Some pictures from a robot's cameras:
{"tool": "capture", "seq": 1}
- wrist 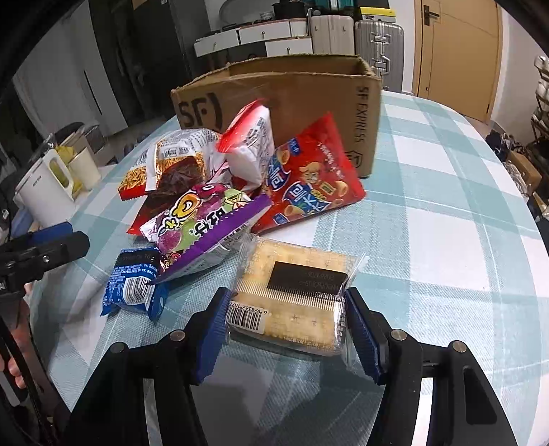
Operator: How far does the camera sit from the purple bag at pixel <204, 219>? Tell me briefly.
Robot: I'd say 145 mm.
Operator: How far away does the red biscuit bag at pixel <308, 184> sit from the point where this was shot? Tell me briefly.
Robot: I'd say 163 mm.
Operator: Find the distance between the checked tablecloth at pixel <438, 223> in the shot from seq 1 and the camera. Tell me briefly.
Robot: Estimated at 166 mm.
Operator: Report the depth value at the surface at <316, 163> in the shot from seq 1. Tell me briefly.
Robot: I'd say 156 mm.
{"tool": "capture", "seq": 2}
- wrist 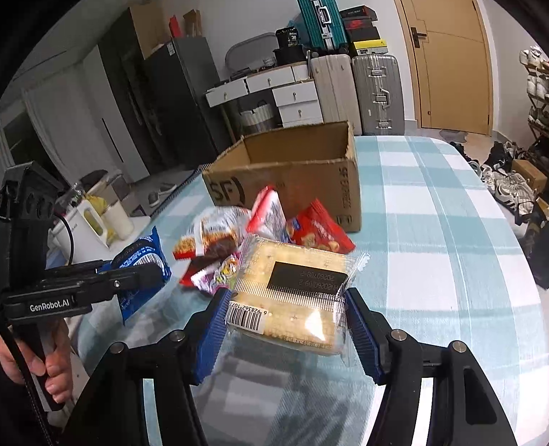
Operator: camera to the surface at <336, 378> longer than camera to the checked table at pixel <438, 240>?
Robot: no
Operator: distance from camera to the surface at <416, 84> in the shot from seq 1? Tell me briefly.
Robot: Close to 1580 mm.
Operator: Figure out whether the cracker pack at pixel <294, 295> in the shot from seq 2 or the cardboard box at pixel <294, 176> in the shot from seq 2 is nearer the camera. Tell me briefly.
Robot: The cracker pack is closest.
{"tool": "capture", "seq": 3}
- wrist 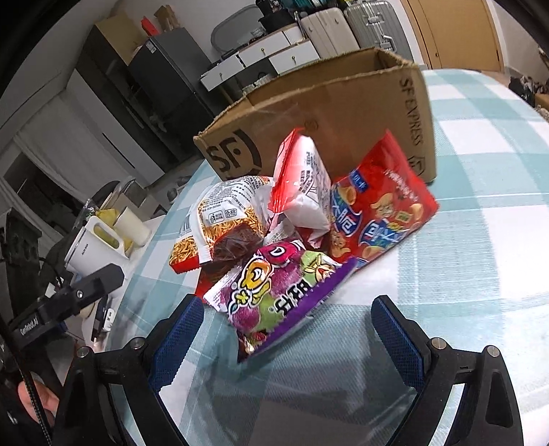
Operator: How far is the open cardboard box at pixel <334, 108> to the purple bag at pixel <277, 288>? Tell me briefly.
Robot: 133 mm
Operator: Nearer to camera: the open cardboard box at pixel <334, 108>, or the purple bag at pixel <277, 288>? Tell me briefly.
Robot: the purple bag
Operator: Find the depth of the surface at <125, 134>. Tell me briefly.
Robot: Roughly 2482 mm from the viewpoint.
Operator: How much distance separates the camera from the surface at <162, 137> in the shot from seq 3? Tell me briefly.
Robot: I'd estimate 2400 mm.
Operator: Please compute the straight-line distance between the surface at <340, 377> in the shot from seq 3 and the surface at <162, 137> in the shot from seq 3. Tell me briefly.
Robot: It's about 2978 mm.
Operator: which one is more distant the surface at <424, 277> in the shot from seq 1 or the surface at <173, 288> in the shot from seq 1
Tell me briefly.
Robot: It would be the surface at <173, 288> in the shot from seq 1.
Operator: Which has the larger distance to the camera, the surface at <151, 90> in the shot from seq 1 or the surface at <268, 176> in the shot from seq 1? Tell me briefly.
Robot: The surface at <151, 90> in the shot from seq 1 lies farther out.
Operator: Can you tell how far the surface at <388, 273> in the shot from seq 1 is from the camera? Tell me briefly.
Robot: Roughly 146 mm.
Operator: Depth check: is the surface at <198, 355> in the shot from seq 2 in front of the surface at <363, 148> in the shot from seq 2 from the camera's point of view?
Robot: yes
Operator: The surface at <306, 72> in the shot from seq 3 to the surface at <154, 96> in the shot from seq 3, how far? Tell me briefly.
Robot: Roughly 2413 mm in a straight line.
